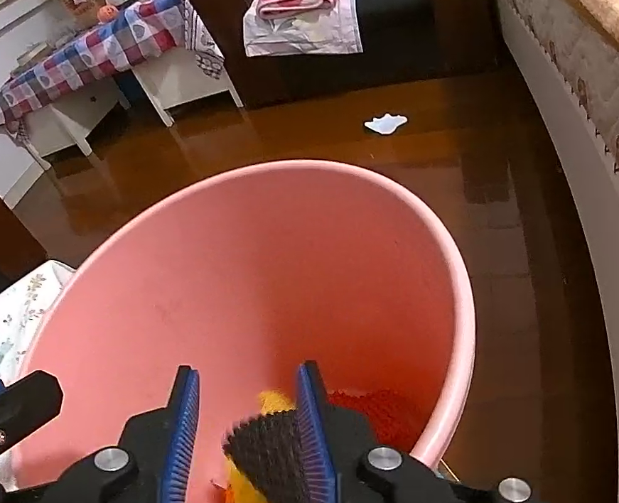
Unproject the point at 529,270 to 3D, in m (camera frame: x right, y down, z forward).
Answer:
(0.402, 0.031, 0.724)

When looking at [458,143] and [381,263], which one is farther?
[458,143]

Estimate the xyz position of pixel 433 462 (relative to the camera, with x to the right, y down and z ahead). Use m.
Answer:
(0.037, 0.058, 0.110)

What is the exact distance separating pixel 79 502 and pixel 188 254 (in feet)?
0.71

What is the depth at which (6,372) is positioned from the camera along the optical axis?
250 mm

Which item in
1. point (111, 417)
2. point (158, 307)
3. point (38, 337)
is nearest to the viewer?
point (38, 337)

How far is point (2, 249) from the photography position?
112.2 centimetres

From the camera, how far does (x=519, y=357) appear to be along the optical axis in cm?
62.5

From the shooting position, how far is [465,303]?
142 millimetres

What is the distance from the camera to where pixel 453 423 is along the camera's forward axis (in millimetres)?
118

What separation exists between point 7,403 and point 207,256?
17.0 cm

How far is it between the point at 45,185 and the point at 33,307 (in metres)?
1.97

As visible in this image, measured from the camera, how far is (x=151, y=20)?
131.6cm

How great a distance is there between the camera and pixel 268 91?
145.6cm

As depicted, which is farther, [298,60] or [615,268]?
[298,60]

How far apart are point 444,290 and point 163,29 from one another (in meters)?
1.53

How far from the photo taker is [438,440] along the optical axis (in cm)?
11.3

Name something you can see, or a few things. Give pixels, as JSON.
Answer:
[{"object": "black net", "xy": [273, 472]}]
